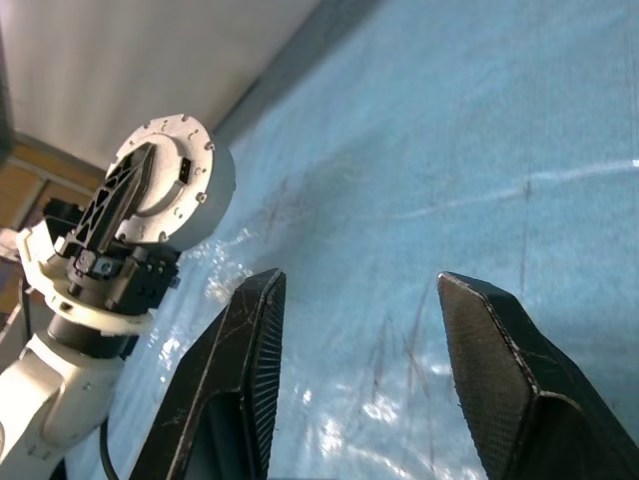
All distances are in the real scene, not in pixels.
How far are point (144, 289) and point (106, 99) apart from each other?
79.2 cm

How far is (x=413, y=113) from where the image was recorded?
0.24 m

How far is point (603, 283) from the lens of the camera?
0.378 feet

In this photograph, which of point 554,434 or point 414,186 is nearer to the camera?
point 554,434

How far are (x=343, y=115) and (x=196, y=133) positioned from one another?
0.460ft

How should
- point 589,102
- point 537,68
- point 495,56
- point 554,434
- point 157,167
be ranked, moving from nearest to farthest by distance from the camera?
point 554,434 < point 589,102 < point 537,68 < point 495,56 < point 157,167

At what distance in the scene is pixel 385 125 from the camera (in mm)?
261

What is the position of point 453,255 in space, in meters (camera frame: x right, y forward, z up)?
(0.058, 0.166, -0.006)

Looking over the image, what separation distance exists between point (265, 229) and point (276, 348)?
28.0cm

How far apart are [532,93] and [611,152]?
0.05 metres

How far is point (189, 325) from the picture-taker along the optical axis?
1.354 feet

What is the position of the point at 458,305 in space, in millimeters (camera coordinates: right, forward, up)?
(34, 92, -15)

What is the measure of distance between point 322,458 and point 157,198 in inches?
6.33

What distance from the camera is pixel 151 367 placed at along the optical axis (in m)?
0.46

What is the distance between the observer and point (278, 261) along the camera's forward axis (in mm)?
304

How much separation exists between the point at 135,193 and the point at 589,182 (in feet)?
0.71

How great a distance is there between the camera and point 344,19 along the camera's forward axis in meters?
0.45

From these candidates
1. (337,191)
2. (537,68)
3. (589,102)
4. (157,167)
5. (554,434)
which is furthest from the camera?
(337,191)

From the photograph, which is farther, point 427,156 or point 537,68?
point 427,156

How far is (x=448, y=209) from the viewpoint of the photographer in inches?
7.12

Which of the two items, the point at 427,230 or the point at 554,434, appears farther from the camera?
the point at 427,230

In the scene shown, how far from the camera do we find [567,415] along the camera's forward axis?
60 mm

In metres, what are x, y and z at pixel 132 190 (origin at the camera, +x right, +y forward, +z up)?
(-0.105, 0.225, 0.030)
